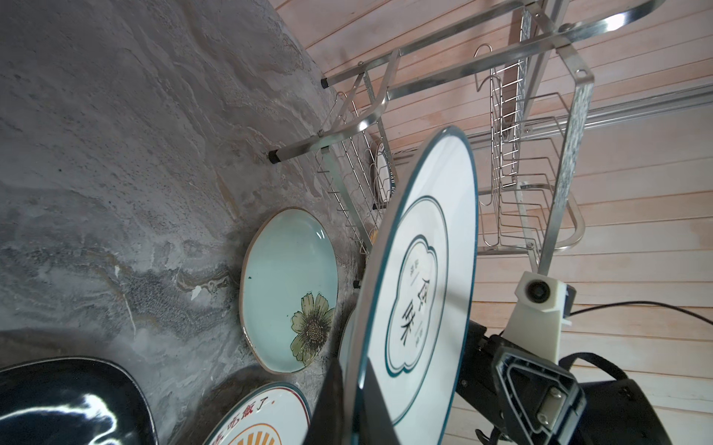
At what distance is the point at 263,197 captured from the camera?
1.022 feet

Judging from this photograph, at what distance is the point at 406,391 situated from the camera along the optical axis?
0.15 m

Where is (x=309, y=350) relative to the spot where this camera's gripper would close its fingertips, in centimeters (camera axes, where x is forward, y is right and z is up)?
(24.8, -5.5, -10.8)

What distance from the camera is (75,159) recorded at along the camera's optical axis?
164 millimetres

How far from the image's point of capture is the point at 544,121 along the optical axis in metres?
0.69

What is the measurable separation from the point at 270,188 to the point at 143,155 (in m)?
0.14

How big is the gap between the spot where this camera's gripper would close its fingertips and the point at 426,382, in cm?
10.6

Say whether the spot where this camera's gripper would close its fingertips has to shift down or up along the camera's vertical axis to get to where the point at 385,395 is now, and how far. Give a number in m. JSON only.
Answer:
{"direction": "down", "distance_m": 0.031}

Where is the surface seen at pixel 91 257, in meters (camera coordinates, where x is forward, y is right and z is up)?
(0.168, -0.174, -0.018)

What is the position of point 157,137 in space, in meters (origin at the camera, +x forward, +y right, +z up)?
(0.209, -0.161, 0.071)

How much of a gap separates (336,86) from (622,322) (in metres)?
0.84

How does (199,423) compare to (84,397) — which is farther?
(199,423)

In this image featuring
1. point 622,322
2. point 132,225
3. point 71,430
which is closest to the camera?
point 71,430

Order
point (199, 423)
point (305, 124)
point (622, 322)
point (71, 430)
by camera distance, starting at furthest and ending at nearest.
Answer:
point (622, 322)
point (305, 124)
point (199, 423)
point (71, 430)

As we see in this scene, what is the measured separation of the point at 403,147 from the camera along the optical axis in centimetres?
80.8

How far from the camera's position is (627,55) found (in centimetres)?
50.6

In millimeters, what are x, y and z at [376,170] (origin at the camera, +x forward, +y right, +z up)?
(666, 70, 143)

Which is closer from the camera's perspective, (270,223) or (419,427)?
(419,427)

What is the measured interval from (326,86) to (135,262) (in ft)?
1.33

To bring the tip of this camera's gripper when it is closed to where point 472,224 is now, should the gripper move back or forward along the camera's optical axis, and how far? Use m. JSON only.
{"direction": "forward", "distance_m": 0.093}

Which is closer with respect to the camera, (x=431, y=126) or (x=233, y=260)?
(x=233, y=260)

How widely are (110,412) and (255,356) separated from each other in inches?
4.34

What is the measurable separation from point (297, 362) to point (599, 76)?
0.82 meters

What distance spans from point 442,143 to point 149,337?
243 mm

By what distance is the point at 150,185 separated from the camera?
0.20 meters

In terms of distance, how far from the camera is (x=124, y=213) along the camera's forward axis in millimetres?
185

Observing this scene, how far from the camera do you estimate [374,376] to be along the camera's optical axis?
0.273 ft
